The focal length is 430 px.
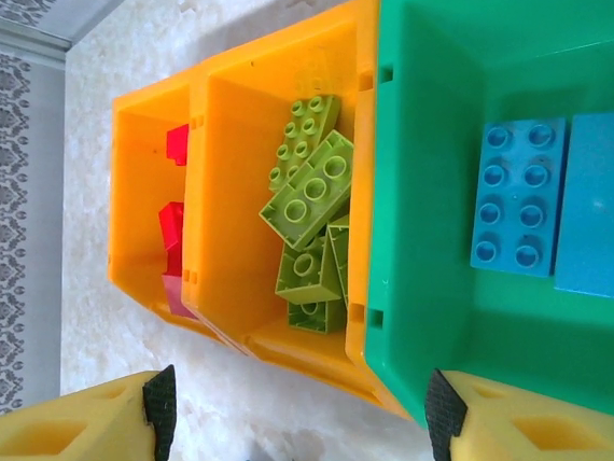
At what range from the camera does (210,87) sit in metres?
0.233

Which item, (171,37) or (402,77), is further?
(171,37)

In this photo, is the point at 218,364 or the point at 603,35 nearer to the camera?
the point at 603,35

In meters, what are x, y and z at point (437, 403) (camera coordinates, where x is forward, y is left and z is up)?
(0.087, -0.027, -0.035)

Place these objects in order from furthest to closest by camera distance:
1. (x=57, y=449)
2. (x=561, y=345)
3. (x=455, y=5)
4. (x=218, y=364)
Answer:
(x=218, y=364)
(x=561, y=345)
(x=455, y=5)
(x=57, y=449)

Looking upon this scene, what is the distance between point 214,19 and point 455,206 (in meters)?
0.292

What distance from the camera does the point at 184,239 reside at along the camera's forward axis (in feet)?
0.806

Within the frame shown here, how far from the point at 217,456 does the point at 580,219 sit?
0.332 metres

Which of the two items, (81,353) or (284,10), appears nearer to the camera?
(284,10)

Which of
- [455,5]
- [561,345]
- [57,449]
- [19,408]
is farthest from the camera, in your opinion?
[19,408]

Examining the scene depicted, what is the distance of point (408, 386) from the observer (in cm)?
16.4

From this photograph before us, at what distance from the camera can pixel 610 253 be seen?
14.4 centimetres

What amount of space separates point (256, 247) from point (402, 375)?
130mm

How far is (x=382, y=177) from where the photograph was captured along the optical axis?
15.4 centimetres

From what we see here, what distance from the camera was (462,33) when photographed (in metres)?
0.169

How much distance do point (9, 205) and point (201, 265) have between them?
0.584 metres

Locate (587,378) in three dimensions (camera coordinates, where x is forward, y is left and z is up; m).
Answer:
(0.174, -0.115, -0.061)

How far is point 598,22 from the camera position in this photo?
157 mm

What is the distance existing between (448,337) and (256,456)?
0.686 ft

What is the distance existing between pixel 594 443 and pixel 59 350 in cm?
80.2

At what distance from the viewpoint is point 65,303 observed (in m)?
0.629

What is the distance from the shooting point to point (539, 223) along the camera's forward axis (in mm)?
166

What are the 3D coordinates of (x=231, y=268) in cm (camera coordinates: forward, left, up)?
(24.9, 4.5, -2.3)
